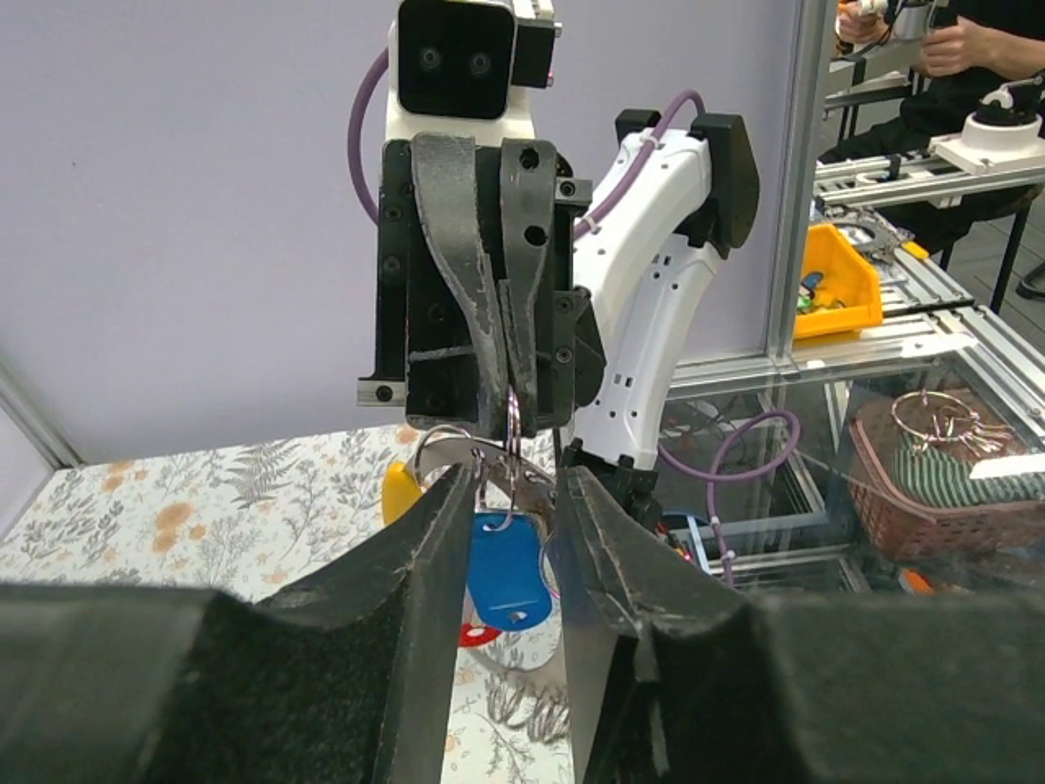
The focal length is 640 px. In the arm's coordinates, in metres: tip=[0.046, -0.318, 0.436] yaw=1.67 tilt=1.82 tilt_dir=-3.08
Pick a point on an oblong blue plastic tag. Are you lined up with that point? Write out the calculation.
Oblong blue plastic tag: at (506, 575)
Spot straight below the gripper: (515, 506)
Offset right in the picture ≈ -0.004 m
Offset up in the picture ≈ -0.009 m
Picture right, in the arm's axes = (cos(yaw), sin(yaw)) = (cos(1.67), sin(1.67)) = (-0.099, 0.995)
Picture up, in the arm's axes = (-sin(yaw), cos(yaw)) = (-0.995, -0.099)
Move = offset right * picture right + offset up * picture up = -0.004 * (-0.099, 0.995) + (-0.009) * (-0.995, -0.099) = (0.009, -0.003) m
Goal = tip + move = (0.046, -0.318) + (0.009, -0.003) = (0.055, -0.321) m
Length of the move = sqrt(0.009^2 + (-0.003)^2) = 0.009 m
Lined up (within 0.02 m)? 0.009 < 0.02, so yes
